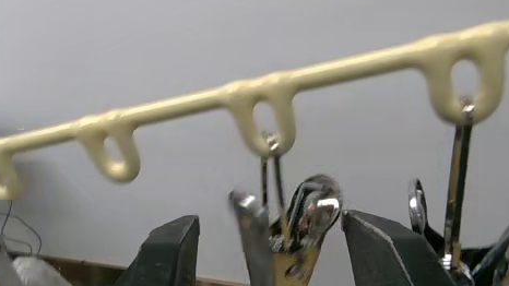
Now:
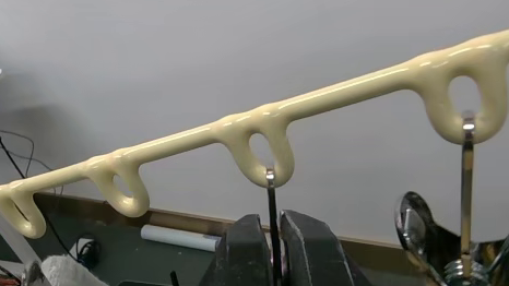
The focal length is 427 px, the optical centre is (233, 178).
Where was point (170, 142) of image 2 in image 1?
moved
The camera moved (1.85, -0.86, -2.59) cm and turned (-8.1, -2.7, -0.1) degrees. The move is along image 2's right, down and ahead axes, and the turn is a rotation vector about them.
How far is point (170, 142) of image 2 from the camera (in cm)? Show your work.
Same point in image 1: it moved, so can't triangulate
Depth ≈ 12.6 cm
